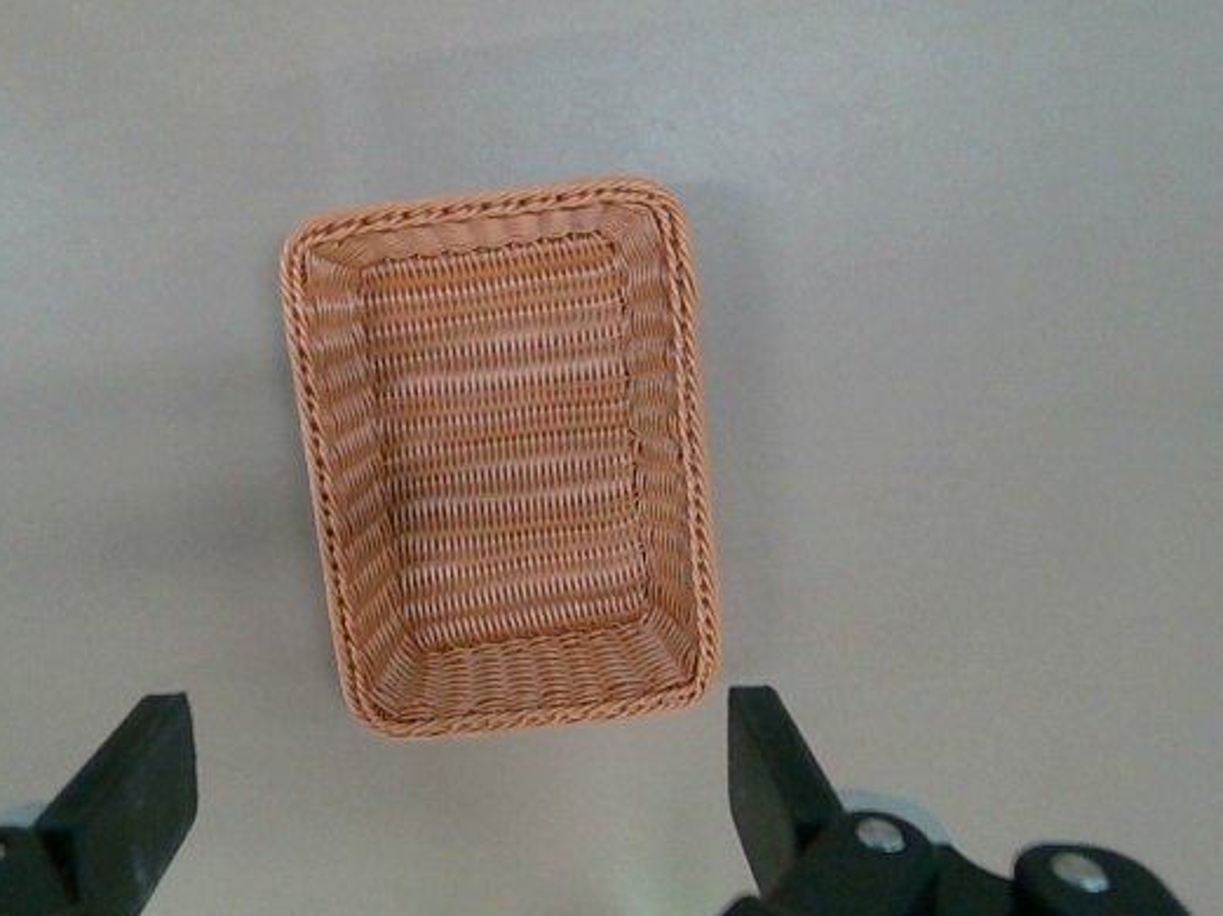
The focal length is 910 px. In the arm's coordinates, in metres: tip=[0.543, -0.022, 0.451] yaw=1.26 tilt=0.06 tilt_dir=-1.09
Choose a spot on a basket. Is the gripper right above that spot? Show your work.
Basket: at (498, 346)
Spot straight below the gripper: (526, 361)
Offset right in the picture ≈ -0.018 m
Offset up in the picture ≈ 0.010 m
Picture right, in the arm's axes = (cos(yaw), sin(yaw)) = (cos(1.26), sin(1.26)) = (0.306, 0.952)
Picture up, in the arm's axes = (-sin(yaw), cos(yaw)) = (-0.952, 0.306)
Move = offset right × picture right + offset up × picture up = -0.018 × (0.306, 0.952) + 0.010 × (-0.952, 0.306) = (-0.015, -0.014) m
Goal = tip + move = (0.543, -0.022) + (-0.015, -0.014) = (0.528, -0.036) m
Distance to move = √((-0.015)² + (-0.014)²) = 0.021 m
Lined up (within 0.02 m)? 0.021 ≥ 0.02, so no
